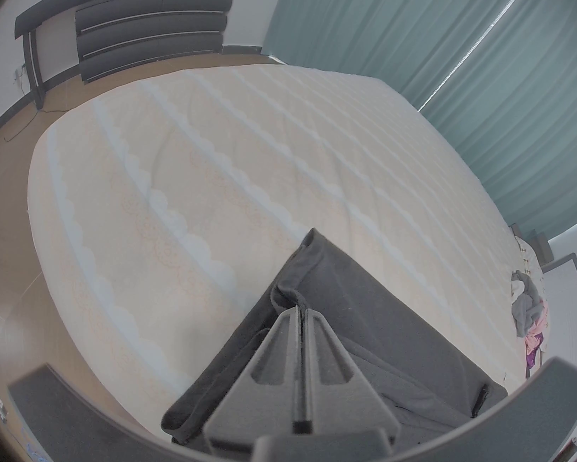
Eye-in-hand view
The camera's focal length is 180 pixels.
what depth is point 327,230 at
1. 19.1 cm
2. 9.3 cm
1
what depth is point 277,62 at
1. 151.9 cm
2. 88.2 cm
3. 51.2 cm
1
what depth is point 357,281 at
1. 70.6 cm
2. 8.1 cm
3. 16.7 cm
4. 34.3 cm
3
what depth is point 447,245 at
1. 6.5 cm
2. 16.9 cm
3. 27.2 cm
4. 10.4 cm
3
what depth is point 447,217 at
1. 17.8 cm
2. 32.2 cm
2
